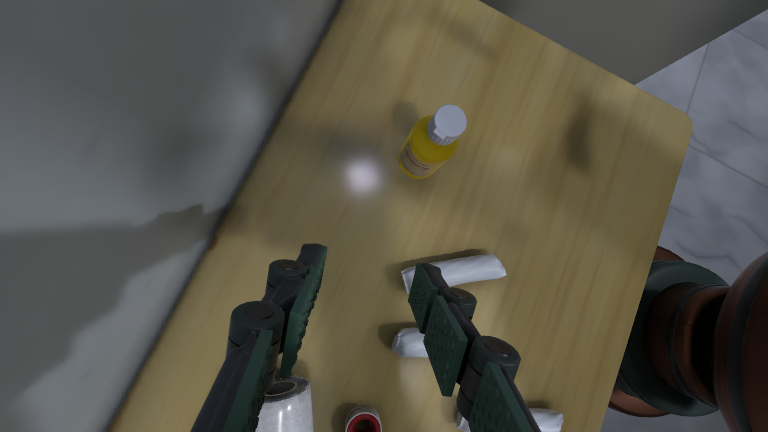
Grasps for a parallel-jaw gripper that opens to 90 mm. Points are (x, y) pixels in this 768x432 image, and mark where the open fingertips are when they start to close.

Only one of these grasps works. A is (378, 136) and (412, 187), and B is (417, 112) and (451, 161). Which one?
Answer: B

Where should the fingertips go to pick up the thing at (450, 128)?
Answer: [[409, 116], [460, 160]]

